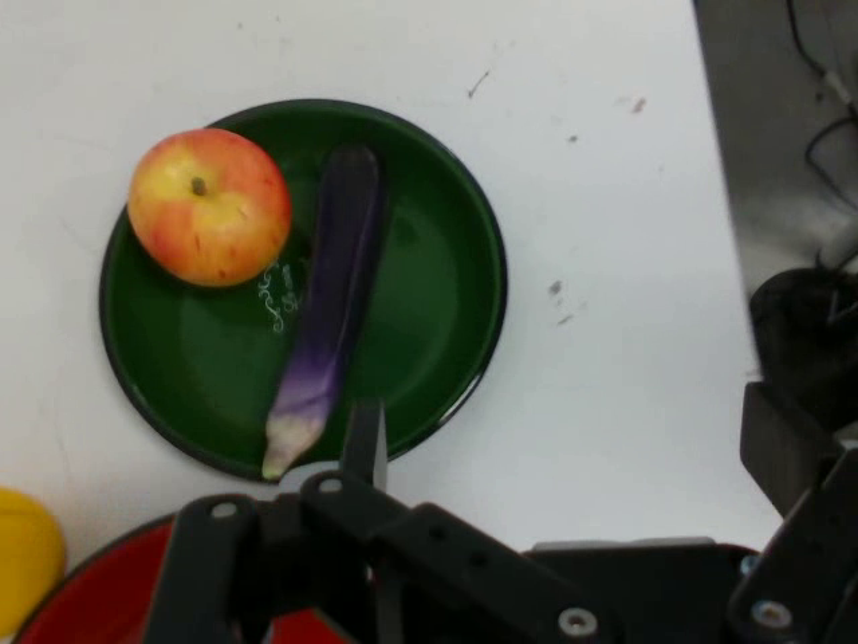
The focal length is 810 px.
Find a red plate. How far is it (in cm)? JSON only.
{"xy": [81, 611], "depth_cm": 38.9}
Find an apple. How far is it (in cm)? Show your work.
Position in the image: (208, 204)
Endpoints: (128, 207), (290, 207)
Size in pixels = 290 - 128 = 162 px
Physical size: about 8.1 cm
Depth = focal length * physical size / size in pixels = 810 * 8.1 / 162 = 40.5 cm
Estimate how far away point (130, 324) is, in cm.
44.5
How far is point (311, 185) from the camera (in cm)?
48.3
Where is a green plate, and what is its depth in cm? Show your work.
Position in the image: (436, 287)
Endpoints: (101, 320), (503, 250)
Size in pixels = sqrt((503 - 101)^2 + (320 - 250)^2) = 408 px
Physical size: about 21.9 cm
Depth = focal length * physical size / size in pixels = 810 * 21.9 / 408 = 43.5 cm
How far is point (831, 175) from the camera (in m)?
1.104
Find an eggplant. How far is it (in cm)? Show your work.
Position in the image: (329, 324)
Endpoints: (294, 465), (367, 147)
Size in pixels = sqrt((367 - 294)^2 + (465 - 147)^2) = 326 px
Physical size: about 18.1 cm
Depth = focal length * physical size / size in pixels = 810 * 18.1 / 326 = 45.0 cm
